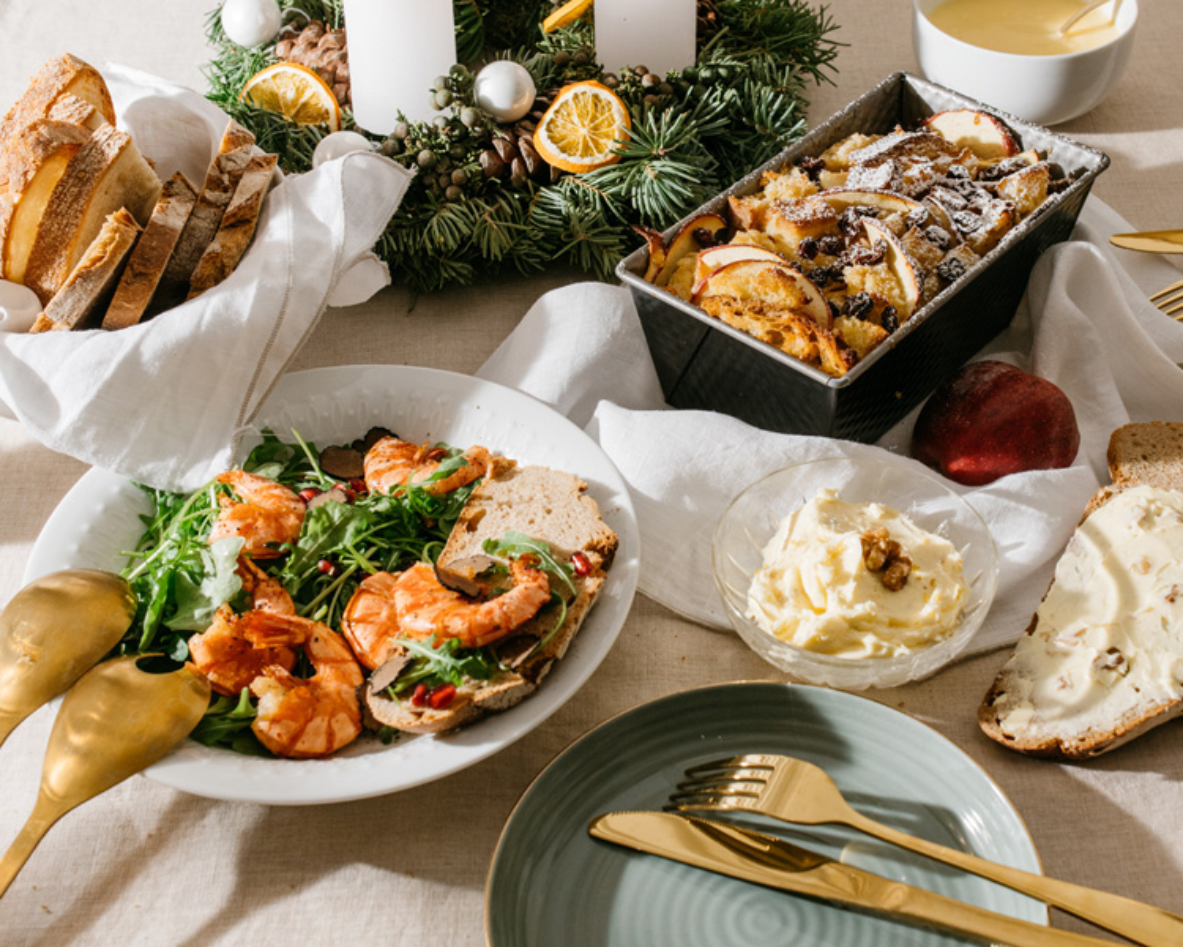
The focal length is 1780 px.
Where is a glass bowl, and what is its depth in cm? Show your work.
Position in the image: (850, 488)
Edge pixels: (712, 548), (996, 573)
Size in pixels = sqrt((996 - 712)**2 + (573 - 548)**2) = 285 px
True size ~ 12.6 cm
Distance = focal length * true size / size in pixels = 1780 * 12.6 / 285 = 78.7 cm
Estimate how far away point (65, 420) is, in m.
0.785
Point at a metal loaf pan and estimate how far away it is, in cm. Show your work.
Position in the image: (906, 352)
Edge pixels: (674, 404), (1100, 153)
Size in pixels = sqrt((1100 - 674)**2 + (404 - 153)**2) = 494 px
True size ~ 23.6 cm
Distance = focal length * true size / size in pixels = 1780 * 23.6 / 494 = 85.0 cm
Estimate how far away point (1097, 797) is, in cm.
71.6
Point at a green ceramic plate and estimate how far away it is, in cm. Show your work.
Position in the image: (718, 906)
Edge pixels: (496, 854), (1007, 802)
Size in pixels = sqrt((1007 - 496)**2 + (854 - 802)**2) = 514 px
True size ~ 19.7 cm
Distance = focal length * true size / size in pixels = 1780 * 19.7 / 514 = 68.2 cm
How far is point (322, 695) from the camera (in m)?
0.708
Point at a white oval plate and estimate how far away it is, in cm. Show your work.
Position in the image: (343, 422)
Edge pixels: (26, 578), (617, 474)
Size in pixels = sqrt((617 - 26)**2 + (578 - 474)**2) = 600 px
True size ~ 26.7 cm
Distance = focal length * true size / size in pixels = 1780 * 26.7 / 600 = 79.2 cm
